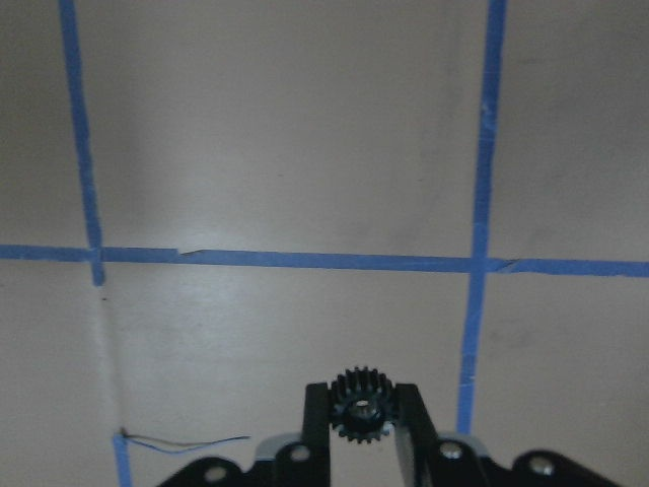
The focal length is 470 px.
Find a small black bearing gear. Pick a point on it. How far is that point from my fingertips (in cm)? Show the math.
Where the fingertips would meet: pixel (362, 416), depth ≈ 16.0 cm
Small black bearing gear: pixel (363, 405), depth ≈ 14.4 cm
Forward = object depth − fingertip depth = 14.4 − 16.0 = -1.6 cm
Right of the fingertips ≈ -0.1 cm
Down from the fingertips ≈ -0.9 cm
Total distance = √(forward² + right² + down²) = √((-1.6)² + (-0.1)² + (-0.9)²) = 1.8 cm
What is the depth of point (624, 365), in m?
0.309
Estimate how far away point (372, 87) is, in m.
0.271
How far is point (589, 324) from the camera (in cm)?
30.2
